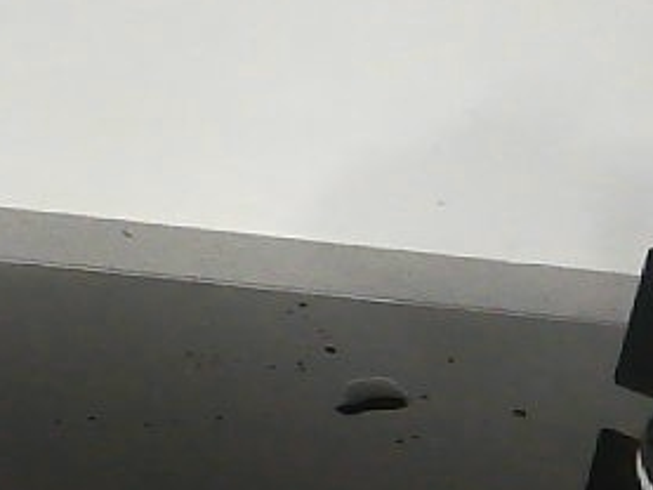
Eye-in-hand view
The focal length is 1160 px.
Is point <484, 41> in excess of 120 centimetres from the lens? Nope.
How far does point <451, 279> lie from the point of view of this shot? Roughly is fine. About 56 centimetres.
Could you estimate how far point <340, 83> is from the camera? Roughly is fine. About 56 centimetres.
How far is point <538, 168> from me, looking through this camera? Roughly is fine. About 59 centimetres.
Can you tell if point <232, 109> is more than 100 centimetres away from the camera? Nope.
How much distance separates the camera from point <541, 36>? Roughly is fine. About 57 centimetres.
